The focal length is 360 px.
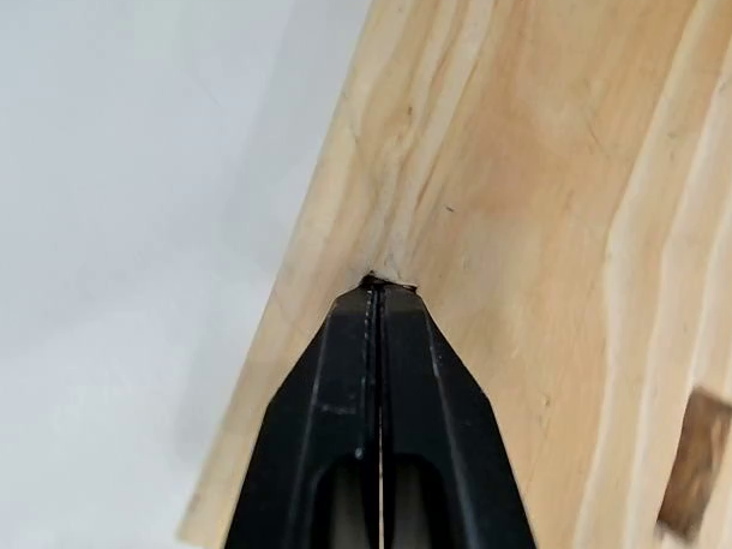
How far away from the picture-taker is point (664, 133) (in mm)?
114

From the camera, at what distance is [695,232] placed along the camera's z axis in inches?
4.51

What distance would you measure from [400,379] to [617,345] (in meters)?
0.087

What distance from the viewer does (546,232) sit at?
10.9 cm

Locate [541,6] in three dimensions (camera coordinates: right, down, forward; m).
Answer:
(0.052, -0.080, 0.108)

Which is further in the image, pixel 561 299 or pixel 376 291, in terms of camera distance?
pixel 561 299

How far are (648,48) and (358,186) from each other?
104 mm

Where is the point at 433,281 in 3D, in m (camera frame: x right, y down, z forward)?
(0.020, 0.002, 0.105)

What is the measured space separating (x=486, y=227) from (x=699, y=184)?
0.075 metres

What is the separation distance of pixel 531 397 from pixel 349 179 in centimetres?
8.3

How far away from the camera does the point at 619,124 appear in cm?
11.3

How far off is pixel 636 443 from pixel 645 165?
0.086 meters

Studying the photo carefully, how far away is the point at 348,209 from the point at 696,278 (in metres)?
0.113

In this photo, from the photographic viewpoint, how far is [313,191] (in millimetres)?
105

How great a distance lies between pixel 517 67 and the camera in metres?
0.108

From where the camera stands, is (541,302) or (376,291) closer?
(376,291)

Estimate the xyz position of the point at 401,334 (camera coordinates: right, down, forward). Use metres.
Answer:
(0.007, 0.011, 0.069)

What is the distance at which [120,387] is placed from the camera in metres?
0.113

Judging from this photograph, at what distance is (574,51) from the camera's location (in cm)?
11.0

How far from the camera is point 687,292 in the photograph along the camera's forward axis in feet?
0.372

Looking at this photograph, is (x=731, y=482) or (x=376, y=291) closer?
(x=376, y=291)
